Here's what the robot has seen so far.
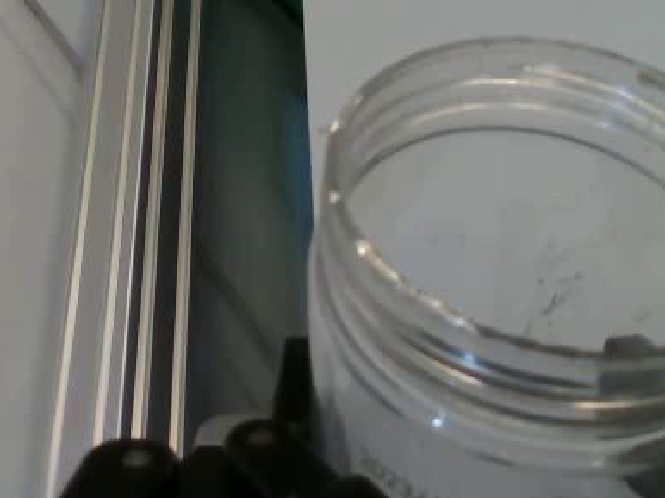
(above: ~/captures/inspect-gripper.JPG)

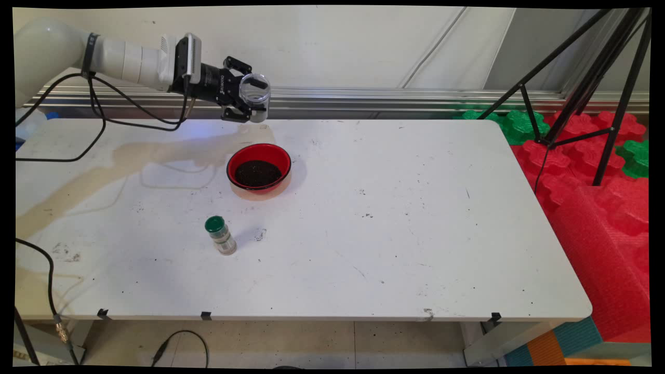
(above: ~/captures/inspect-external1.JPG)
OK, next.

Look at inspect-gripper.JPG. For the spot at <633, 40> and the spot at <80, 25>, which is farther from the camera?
The spot at <80, 25>.

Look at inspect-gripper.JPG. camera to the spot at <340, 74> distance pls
53.3 cm.

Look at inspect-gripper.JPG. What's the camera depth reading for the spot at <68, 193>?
66.3 cm.

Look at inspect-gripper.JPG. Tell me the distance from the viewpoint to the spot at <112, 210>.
60.3 cm.

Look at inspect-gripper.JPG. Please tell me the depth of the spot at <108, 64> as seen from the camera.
68.0 cm.

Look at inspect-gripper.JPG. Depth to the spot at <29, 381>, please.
58.7 cm.

